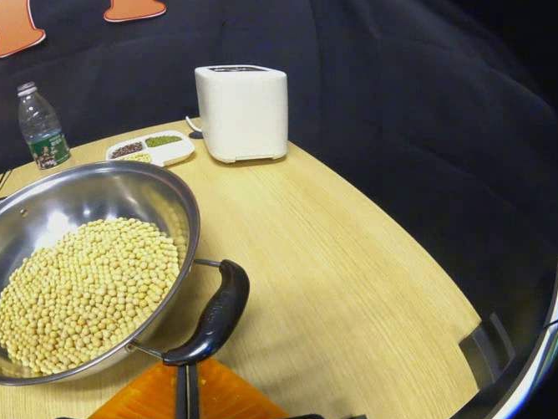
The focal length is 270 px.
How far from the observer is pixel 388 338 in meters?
0.180

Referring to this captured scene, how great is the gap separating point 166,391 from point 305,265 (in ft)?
0.571

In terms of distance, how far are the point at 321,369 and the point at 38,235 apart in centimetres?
31.4

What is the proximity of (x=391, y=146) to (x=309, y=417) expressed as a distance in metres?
0.749

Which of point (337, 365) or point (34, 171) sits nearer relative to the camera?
point (337, 365)

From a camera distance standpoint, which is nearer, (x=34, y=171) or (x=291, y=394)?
(x=291, y=394)

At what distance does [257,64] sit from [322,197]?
1.900 feet

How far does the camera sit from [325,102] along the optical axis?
75.2cm

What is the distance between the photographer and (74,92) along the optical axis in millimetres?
467

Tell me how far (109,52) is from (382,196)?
86.4cm

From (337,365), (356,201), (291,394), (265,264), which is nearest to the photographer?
(291,394)

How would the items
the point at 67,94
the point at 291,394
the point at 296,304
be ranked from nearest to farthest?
the point at 291,394, the point at 296,304, the point at 67,94

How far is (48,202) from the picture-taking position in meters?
0.214

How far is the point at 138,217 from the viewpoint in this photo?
0.243 meters

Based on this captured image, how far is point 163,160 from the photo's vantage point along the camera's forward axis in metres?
0.384

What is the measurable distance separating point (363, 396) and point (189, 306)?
6.25 inches

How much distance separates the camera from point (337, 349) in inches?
6.69

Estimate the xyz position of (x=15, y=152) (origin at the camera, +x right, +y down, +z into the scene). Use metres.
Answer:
(-0.656, -0.209, 0.432)

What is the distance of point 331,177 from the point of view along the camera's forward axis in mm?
381

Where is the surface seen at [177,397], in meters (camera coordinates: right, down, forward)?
(-0.033, 0.086, 0.077)

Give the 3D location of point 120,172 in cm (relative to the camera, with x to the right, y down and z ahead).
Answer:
(-16.0, -4.8, 24.1)

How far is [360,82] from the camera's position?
0.657 metres
